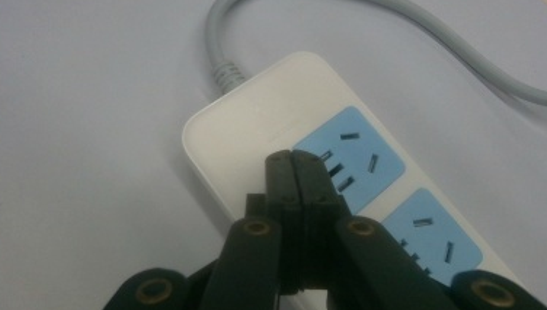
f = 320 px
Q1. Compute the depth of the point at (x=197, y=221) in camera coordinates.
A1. Estimated at 13.8 centimetres.

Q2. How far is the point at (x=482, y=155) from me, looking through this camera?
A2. Depth: 16.8 centimetres.

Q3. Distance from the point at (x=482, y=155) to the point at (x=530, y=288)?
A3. Estimated: 6.6 centimetres.

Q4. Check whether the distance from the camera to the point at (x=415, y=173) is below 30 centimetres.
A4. Yep.

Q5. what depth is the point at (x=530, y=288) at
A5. Somewhere near 15.1 centimetres.

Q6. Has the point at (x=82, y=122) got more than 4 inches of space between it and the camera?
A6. Yep.

